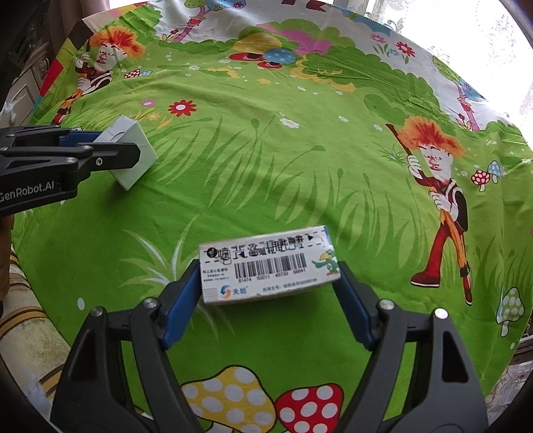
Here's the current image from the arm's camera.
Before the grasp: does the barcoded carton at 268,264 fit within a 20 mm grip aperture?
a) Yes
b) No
b
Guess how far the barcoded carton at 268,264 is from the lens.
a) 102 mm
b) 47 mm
a
